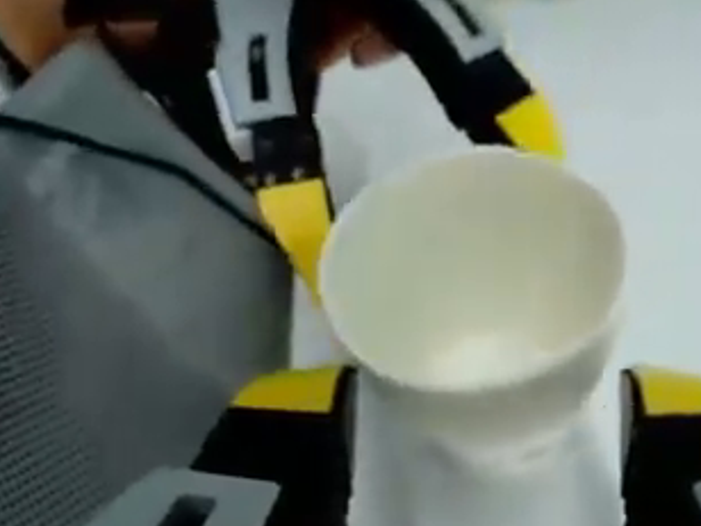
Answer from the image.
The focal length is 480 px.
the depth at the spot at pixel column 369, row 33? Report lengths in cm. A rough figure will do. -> Depth: 18 cm.
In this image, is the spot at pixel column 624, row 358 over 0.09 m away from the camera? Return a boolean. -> true
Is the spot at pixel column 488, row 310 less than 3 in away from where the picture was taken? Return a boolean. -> false
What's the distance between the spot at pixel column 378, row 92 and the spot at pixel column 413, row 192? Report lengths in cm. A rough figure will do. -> Best guess: 28 cm.
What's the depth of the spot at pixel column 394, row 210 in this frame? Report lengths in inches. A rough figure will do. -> Its depth is about 5 in.
